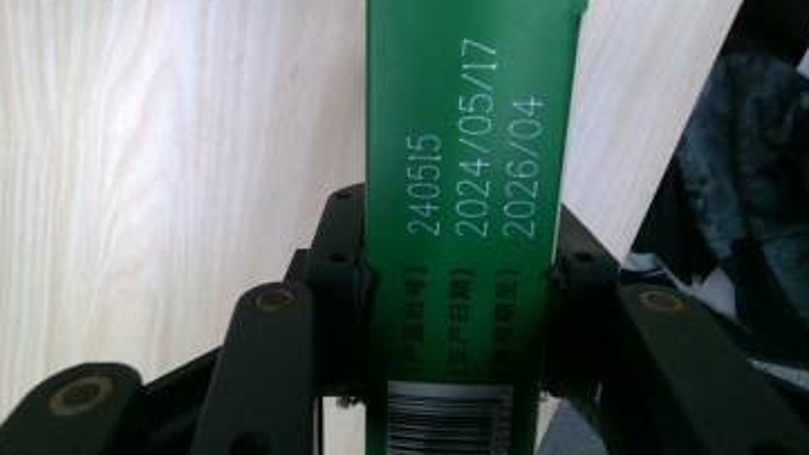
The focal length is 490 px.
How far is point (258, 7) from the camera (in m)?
0.21
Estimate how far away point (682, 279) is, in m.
0.31
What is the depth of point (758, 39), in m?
0.26
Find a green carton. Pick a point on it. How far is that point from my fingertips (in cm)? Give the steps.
Where the fingertips would meet: at (437, 232), depth ≈ 11.4 cm
Green carton: at (465, 155), depth ≈ 7.3 cm
Ahead = object depth − fingertip depth = 7.3 − 11.4 = -4.1 cm
Right of the fingertips ≈ 0.1 cm
Down from the fingertips ≈ -1.4 cm
Total distance = √(ahead² + right² + down²) = √((-4.1)² + 0.1² + (-1.4)²) = 4.3 cm
